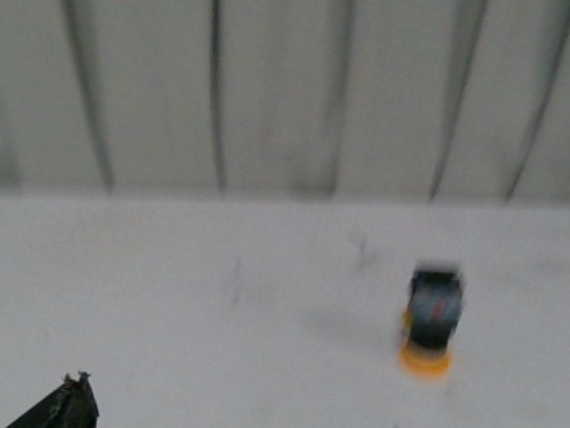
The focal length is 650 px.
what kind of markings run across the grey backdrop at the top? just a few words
dark, roughly vertical lines
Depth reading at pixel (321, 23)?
The depth is 0.590 m.
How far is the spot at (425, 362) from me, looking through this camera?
Depth: 0.461 m.
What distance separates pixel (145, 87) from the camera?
0.626 m or so.
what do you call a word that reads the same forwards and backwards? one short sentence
it's called a palindrome.
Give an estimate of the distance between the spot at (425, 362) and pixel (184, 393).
Roughly 0.175 m.
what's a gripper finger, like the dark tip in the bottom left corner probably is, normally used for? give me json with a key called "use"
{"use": "gripping and holding things"}
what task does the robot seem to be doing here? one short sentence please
it's hard to be sure, but it may be getting ready to reach for the small dark and orange object.
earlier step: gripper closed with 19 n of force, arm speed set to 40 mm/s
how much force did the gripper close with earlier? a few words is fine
19 n
